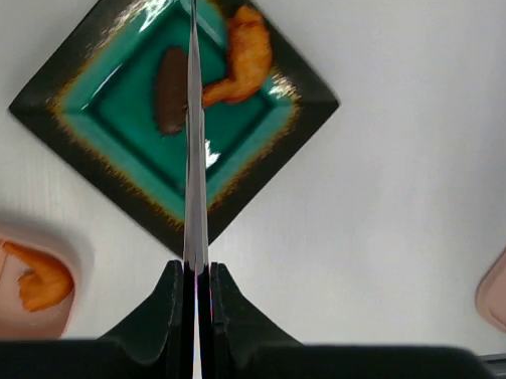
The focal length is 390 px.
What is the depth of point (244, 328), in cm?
8.5
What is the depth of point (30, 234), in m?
0.362
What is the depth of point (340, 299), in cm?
43.1
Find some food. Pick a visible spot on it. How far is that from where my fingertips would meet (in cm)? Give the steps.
Where the fingertips would meet: at (202, 273), depth ≈ 14.9 cm
Food: at (46, 285), depth ≈ 35.1 cm
Forward = object depth - fingertip depth = 35.1 - 14.9 = 20.2 cm
Right of the fingertips ≈ -14.3 cm
Down from the fingertips ≈ 3.7 cm
Distance = √(forward² + right² + down²) = √(20.2² + (-14.3)² + 3.7²) = 25.0 cm
